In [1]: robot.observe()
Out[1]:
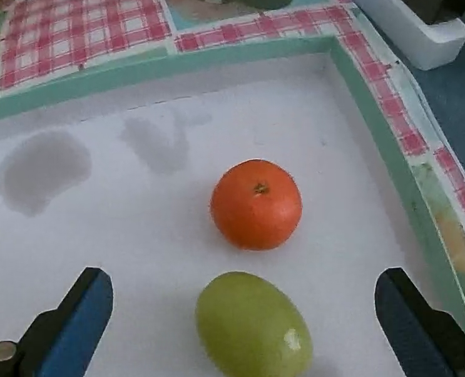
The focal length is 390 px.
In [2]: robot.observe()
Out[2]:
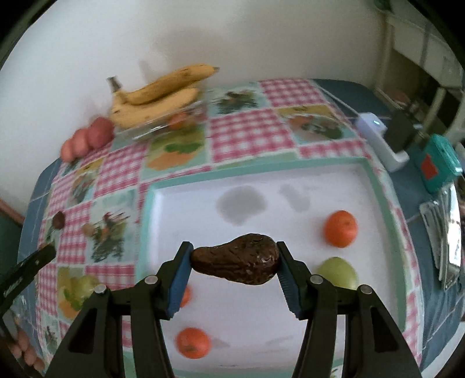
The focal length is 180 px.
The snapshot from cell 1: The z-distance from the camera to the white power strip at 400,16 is 22.8cm.
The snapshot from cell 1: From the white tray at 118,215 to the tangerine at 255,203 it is 7.2cm.
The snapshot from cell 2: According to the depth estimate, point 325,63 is 30.4cm from the camera.
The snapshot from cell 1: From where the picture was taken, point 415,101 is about 21.7cm away.
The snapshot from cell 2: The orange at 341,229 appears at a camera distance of 14.9cm.
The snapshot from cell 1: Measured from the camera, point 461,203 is 19.0cm away.
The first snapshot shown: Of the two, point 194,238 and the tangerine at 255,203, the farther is point 194,238.
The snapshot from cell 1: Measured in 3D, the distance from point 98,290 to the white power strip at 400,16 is 24.7cm.
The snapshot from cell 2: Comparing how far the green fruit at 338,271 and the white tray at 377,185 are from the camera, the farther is the white tray.
